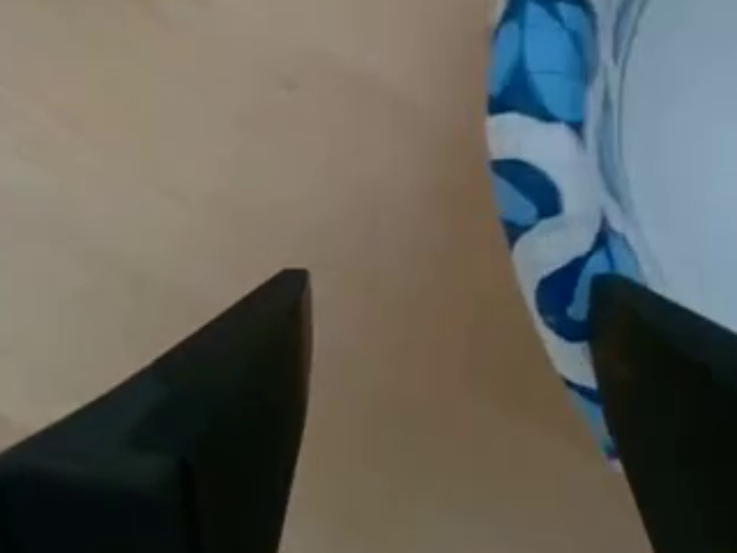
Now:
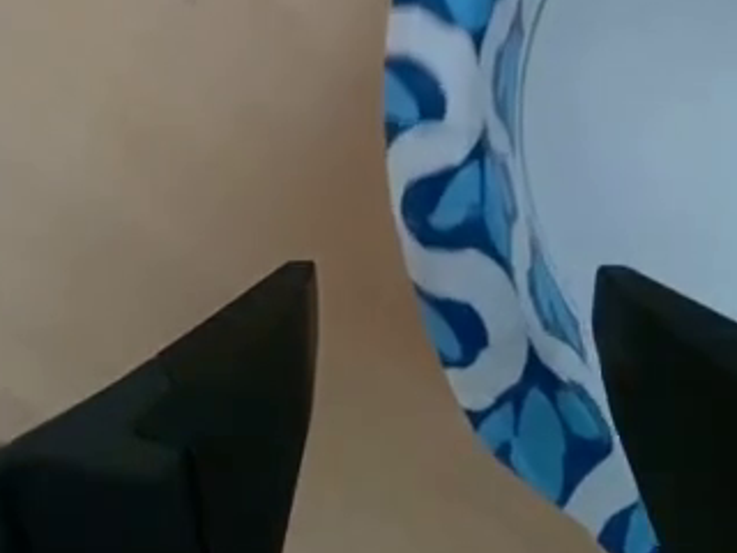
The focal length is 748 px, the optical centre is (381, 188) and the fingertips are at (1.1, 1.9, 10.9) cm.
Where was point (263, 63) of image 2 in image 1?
[367, 143]
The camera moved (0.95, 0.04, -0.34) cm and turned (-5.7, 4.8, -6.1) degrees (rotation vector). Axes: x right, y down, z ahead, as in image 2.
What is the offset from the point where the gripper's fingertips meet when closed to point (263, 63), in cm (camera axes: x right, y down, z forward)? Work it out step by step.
In image 1: (367, 143)
Lens distortion: small
With the camera's turn undone = (367, 143) rotated by (5.7, -4.8, 6.1) degrees = (313, 63)
Shift in x = 313 - 263 = 50 px
Pixels from centre = 313 - 381 = -68 px
Depth = (focal length * move right - pixels from centre * move ahead) / shift = (748 * 0.95 - (-68) * (-0.34)) / 50 = (710.6 - 23.12) / 50 = 687.48 / 50 = 13.7 cm
Right of the camera = (x - centre x) * depth / focal length = (263 - 381) * 13.7 / 748 = -2.2 cm
Down from the camera = (y - centre y) * depth / focal length = (63 - 188) * 13.7 / 748 = -2.3 cm
Offset = (right, down, depth) - fingertips = (-2.2, -2.3, 13.7) - (1.1, 1.9, 10.9) = (-3.3, -4.2, 2.8) cm
Would closing now pinch that exact spot? no
